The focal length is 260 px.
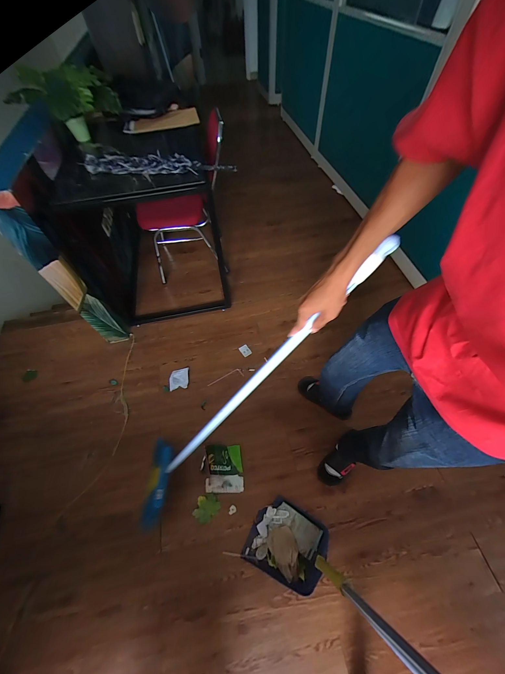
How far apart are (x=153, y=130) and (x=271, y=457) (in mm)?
1848

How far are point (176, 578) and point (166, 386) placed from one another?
2.595 feet

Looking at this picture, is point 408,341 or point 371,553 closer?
point 408,341

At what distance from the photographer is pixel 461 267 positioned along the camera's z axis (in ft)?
0.954

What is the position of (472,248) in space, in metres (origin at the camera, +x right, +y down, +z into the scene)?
(0.224, -0.090, 0.265)

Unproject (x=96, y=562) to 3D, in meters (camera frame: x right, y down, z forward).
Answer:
(-0.606, 0.875, 0.995)

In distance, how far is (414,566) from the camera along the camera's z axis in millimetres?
976

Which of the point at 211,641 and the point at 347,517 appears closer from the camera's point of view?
the point at 211,641

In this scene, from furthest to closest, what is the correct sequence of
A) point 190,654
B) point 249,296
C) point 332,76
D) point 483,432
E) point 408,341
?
1. point 332,76
2. point 249,296
3. point 190,654
4. point 408,341
5. point 483,432

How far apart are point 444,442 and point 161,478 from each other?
37.68 inches

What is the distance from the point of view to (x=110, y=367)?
147.0cm

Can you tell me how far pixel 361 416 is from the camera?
1.264m

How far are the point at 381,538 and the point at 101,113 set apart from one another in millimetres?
2394

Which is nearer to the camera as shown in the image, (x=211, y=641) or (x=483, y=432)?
(x=483, y=432)

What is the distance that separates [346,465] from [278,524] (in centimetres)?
36.8

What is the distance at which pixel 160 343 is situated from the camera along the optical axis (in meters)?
1.551

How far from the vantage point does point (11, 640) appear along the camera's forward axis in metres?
0.878

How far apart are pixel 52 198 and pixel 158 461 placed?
1151 mm

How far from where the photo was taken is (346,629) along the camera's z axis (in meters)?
0.895

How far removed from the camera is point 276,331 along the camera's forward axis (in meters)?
1.578

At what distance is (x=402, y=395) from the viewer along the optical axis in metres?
1.321

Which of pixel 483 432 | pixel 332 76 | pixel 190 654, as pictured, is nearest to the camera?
pixel 483 432

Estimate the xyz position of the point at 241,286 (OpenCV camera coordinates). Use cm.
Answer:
(-8.3, -35.0, 179.8)
